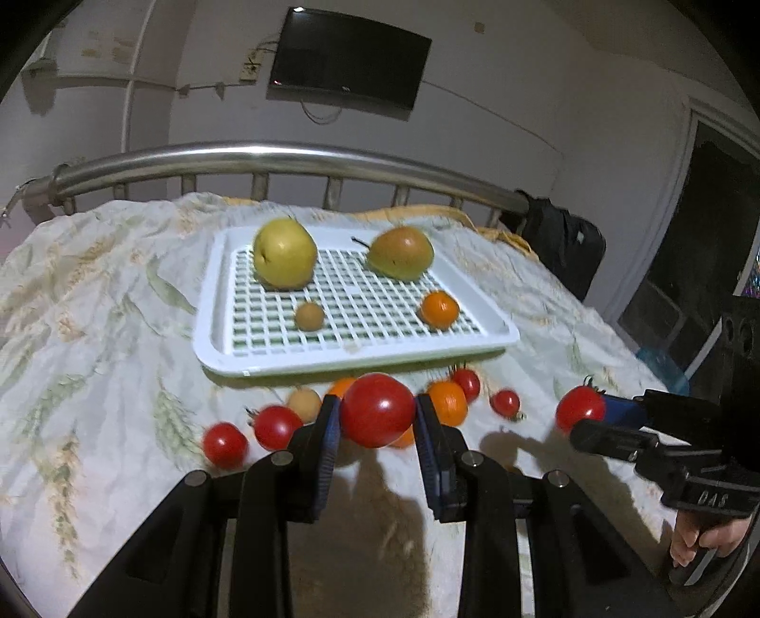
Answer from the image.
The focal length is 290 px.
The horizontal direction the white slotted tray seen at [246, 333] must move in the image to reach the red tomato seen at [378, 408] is right.
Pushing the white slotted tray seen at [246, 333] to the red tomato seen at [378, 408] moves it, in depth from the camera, closer
